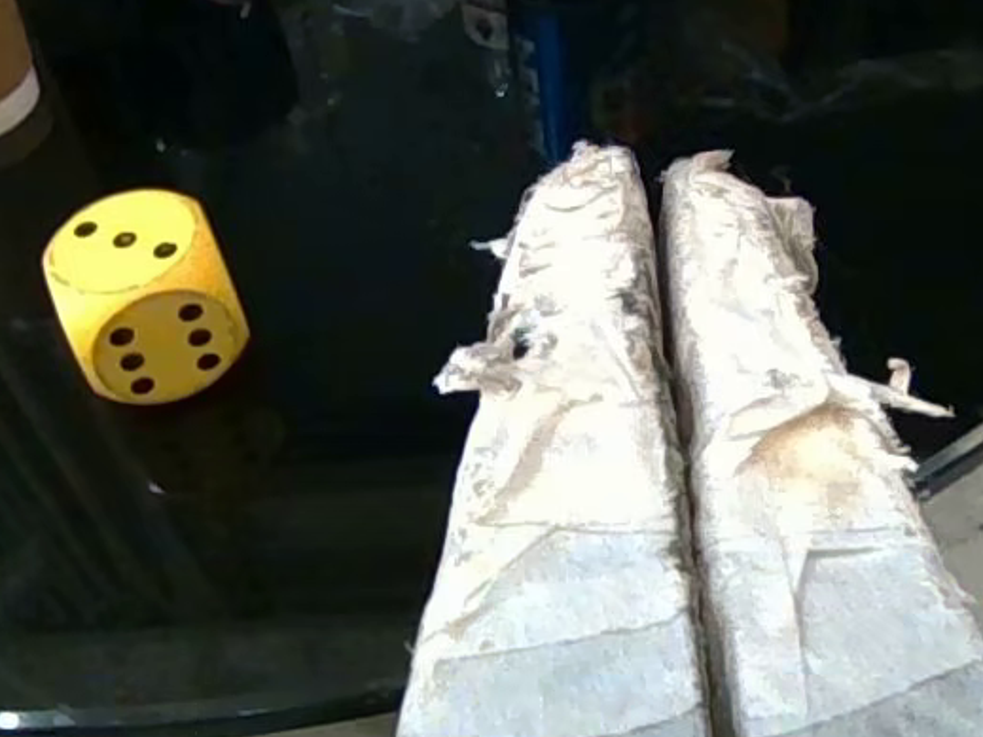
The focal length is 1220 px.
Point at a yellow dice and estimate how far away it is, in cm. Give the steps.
Pixel: (139, 287)
Opposite edges: (105, 197), (182, 397)
Span in the image = √((182 − 105)² + (397 − 197)²) = 214 px
True span ≈ 6.8 cm
Distance = focal length × true span / span in the image = 1220 × 6.8 / 214 = 38.8 cm
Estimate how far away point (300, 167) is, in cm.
47.3
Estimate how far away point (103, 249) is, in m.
0.373
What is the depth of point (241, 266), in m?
0.438
